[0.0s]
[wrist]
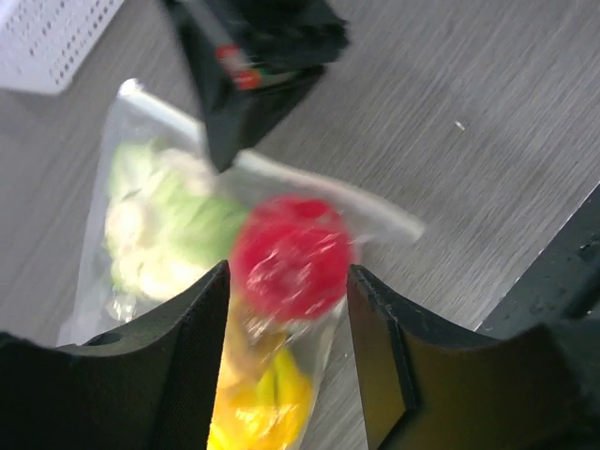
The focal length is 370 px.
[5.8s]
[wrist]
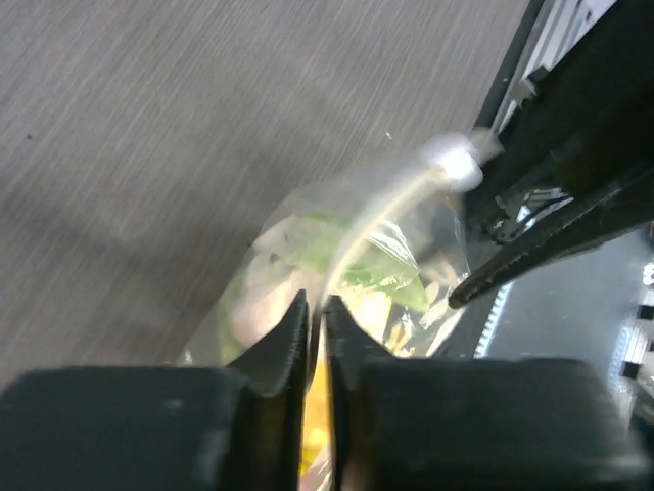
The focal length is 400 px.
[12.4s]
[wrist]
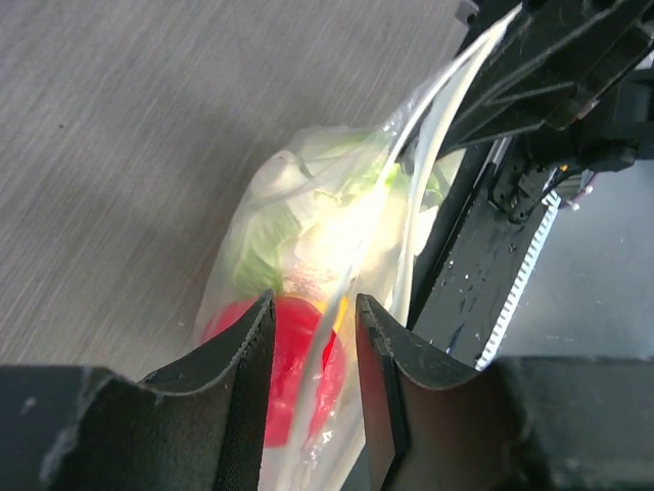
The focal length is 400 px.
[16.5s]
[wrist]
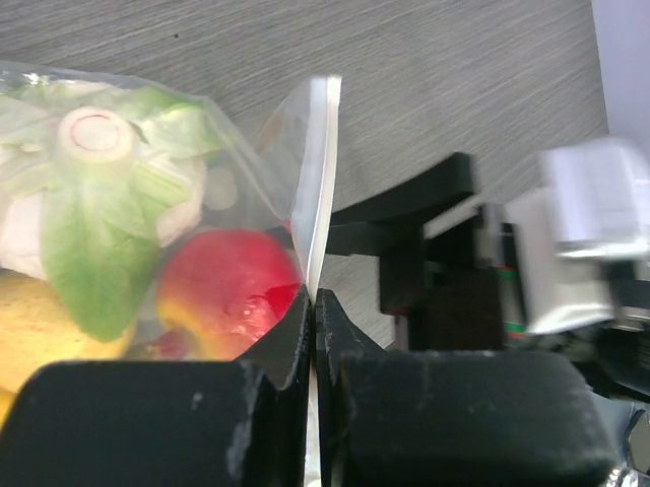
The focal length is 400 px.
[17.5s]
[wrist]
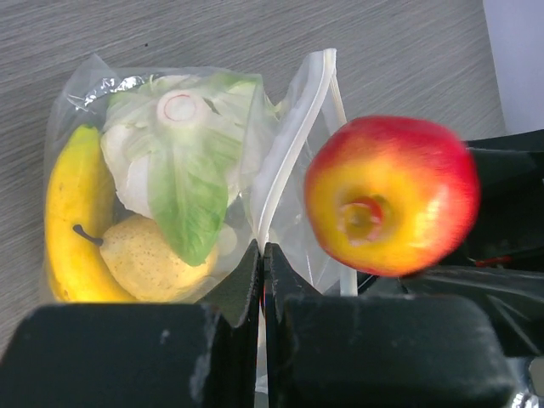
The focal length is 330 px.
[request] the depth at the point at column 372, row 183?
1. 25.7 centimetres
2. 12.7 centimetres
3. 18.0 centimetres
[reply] 2
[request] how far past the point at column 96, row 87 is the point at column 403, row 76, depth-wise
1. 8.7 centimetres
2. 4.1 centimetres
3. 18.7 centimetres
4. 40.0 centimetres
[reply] 3
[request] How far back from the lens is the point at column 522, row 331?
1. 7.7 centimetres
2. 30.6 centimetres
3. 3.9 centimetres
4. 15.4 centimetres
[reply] 4
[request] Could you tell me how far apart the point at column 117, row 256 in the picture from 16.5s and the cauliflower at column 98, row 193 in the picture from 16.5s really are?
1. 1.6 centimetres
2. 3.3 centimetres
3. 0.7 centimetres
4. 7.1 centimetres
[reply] 2
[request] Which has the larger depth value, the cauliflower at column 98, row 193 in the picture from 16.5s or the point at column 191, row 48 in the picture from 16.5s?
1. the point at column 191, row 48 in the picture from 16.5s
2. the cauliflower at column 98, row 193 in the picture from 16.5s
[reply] 1
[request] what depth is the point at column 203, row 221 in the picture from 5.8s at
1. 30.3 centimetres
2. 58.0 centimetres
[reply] 1
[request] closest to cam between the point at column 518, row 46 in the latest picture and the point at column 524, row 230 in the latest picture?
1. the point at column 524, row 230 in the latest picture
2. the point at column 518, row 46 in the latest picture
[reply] 1
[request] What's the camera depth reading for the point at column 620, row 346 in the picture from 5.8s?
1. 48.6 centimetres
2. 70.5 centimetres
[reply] 2
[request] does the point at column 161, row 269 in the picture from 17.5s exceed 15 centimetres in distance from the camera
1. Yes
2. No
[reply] 1
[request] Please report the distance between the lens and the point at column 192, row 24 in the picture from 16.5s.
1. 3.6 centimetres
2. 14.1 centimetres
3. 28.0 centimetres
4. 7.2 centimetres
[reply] 3
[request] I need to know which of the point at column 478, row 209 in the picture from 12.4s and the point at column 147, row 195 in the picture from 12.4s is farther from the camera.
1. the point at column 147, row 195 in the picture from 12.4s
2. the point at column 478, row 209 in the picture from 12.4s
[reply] 2
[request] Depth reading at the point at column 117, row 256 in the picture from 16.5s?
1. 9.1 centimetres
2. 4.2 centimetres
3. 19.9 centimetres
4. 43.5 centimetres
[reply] 3
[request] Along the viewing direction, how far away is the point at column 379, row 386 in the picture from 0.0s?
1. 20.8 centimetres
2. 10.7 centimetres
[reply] 2
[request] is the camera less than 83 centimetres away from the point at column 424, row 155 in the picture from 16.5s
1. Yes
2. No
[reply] 1
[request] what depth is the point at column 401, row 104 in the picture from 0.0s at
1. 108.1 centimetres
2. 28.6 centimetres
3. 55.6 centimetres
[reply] 2
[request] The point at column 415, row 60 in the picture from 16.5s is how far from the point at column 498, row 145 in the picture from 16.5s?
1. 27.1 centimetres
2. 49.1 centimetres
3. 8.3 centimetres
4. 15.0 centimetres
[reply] 4
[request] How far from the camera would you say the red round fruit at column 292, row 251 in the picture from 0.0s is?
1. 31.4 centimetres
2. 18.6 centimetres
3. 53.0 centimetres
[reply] 2
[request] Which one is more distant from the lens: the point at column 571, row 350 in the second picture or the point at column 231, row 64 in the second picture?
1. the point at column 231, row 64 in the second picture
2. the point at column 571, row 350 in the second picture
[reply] 2
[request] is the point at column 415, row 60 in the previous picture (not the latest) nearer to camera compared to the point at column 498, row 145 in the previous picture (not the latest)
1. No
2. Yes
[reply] 2
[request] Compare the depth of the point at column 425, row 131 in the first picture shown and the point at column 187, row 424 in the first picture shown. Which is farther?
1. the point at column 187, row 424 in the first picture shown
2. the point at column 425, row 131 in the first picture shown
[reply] 2
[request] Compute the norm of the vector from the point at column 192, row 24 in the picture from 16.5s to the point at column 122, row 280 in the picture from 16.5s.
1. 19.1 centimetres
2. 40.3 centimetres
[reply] 1
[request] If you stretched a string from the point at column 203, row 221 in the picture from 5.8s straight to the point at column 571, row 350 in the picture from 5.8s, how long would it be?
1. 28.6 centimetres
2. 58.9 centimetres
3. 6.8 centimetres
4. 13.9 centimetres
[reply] 2
